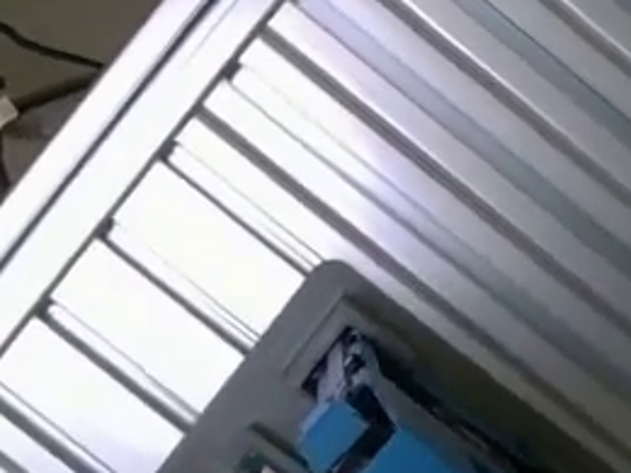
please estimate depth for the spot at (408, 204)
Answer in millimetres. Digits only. 378
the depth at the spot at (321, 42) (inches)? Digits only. 14.8
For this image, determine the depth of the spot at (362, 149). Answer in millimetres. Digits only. 377
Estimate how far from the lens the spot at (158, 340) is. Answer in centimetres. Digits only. 37.9
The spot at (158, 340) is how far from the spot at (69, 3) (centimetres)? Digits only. 88.4
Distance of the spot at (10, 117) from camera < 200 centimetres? yes
